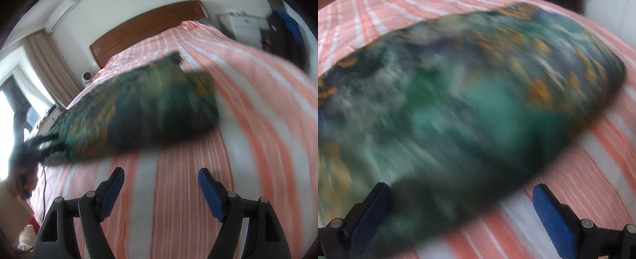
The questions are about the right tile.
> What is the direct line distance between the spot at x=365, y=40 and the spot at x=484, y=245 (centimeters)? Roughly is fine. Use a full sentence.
The direct distance between the spot at x=365, y=40 and the spot at x=484, y=245 works out to 61cm.
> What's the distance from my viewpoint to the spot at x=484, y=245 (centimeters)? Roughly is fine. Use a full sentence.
The depth of the spot at x=484, y=245 is 12cm.
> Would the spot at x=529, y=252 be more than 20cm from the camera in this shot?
nope
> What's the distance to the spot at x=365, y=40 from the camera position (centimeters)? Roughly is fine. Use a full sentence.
The distance from the camera to the spot at x=365, y=40 is 44cm.
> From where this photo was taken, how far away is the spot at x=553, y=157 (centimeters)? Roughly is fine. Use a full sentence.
The estimated depth of the spot at x=553, y=157 from the camera is 16cm.
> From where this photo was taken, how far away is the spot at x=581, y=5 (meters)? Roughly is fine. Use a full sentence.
Looking through the camera, the spot at x=581, y=5 is about 1.36m away.
